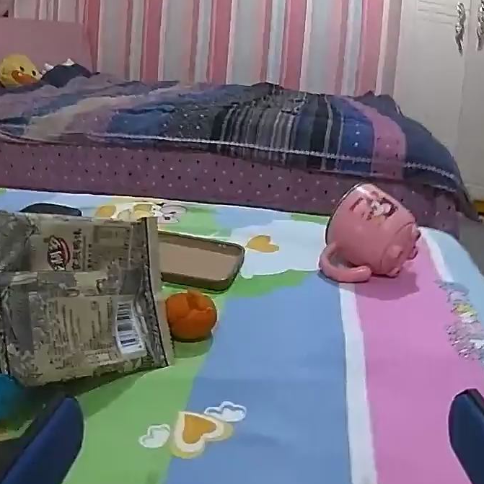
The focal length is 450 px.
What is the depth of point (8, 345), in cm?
20.2
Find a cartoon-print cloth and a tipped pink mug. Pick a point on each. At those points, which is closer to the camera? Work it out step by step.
Cartoon-print cloth: pixel (277, 482), depth ≈ 20.5 cm
Tipped pink mug: pixel (373, 239), depth ≈ 39.9 cm
Compare the depths: 20.5 < 39.9
Closer: cartoon-print cloth
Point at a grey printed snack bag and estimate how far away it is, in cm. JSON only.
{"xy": [74, 294], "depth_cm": 23.9}
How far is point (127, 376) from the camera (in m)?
0.266
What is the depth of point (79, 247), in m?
0.246
